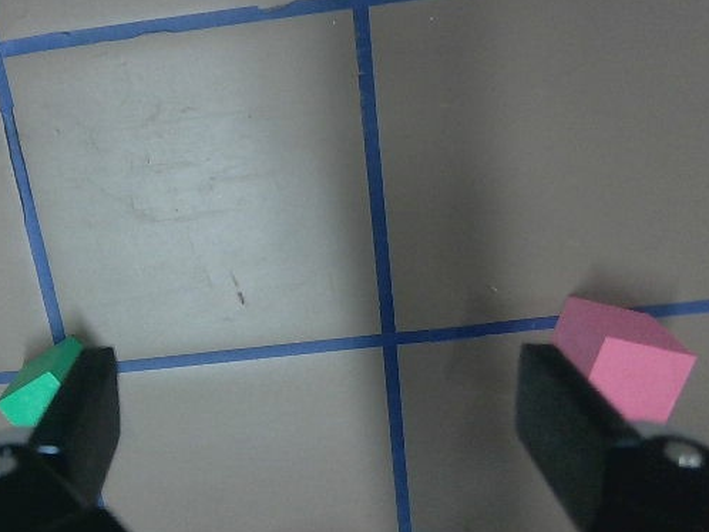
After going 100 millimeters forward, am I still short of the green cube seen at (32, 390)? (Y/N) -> Y.
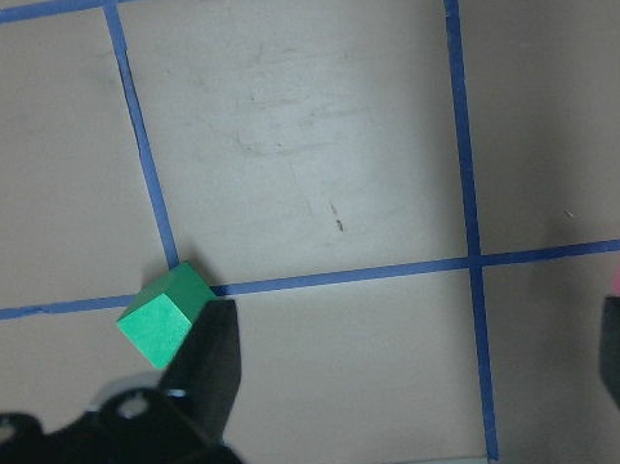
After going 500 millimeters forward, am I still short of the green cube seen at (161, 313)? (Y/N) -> N.
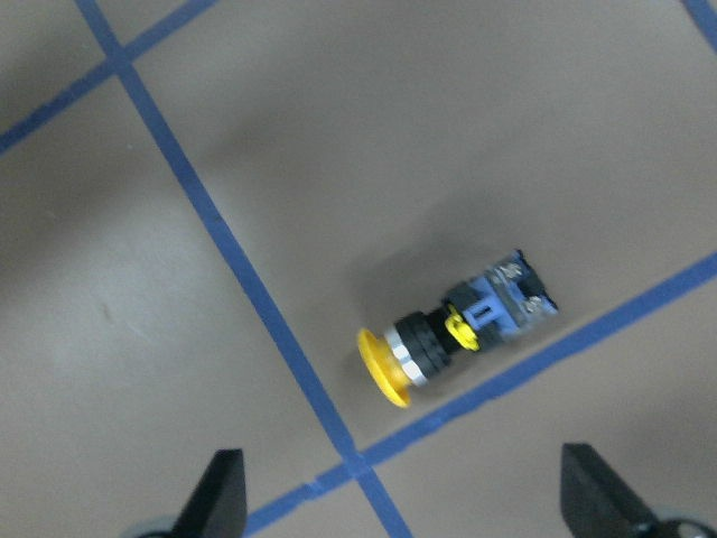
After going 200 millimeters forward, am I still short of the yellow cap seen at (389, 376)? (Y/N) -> N.
